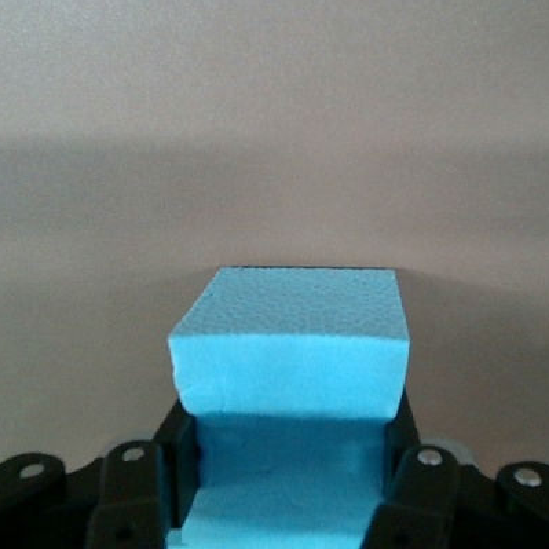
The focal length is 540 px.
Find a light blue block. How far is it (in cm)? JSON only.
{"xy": [289, 357], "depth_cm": 12.8}
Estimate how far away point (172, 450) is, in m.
0.121
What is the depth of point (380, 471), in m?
0.136
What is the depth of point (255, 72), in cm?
16.6
